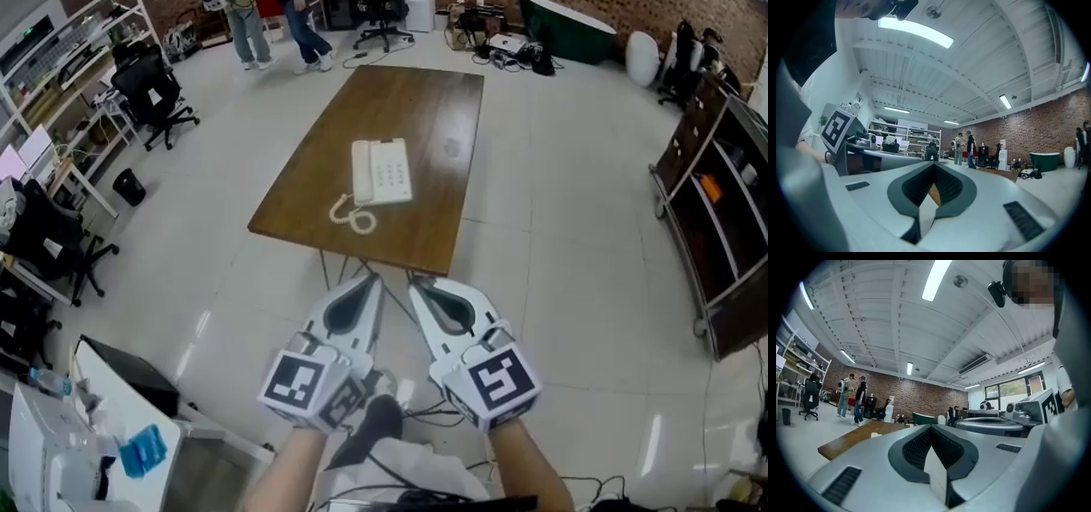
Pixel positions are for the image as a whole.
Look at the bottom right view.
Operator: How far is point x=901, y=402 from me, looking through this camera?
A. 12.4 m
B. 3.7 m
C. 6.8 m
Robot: B. 3.7 m
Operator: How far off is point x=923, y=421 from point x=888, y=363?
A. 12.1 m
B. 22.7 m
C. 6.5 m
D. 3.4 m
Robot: D. 3.4 m
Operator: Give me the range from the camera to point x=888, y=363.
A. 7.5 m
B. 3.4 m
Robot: B. 3.4 m
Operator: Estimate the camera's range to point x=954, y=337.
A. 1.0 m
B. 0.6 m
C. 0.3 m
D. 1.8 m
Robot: D. 1.8 m
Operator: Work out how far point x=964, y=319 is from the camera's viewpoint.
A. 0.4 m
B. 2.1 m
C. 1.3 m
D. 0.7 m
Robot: C. 1.3 m
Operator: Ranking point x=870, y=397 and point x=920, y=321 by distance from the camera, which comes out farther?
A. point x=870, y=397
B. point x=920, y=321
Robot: A. point x=870, y=397
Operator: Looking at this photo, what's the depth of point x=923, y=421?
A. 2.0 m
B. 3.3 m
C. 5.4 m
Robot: B. 3.3 m
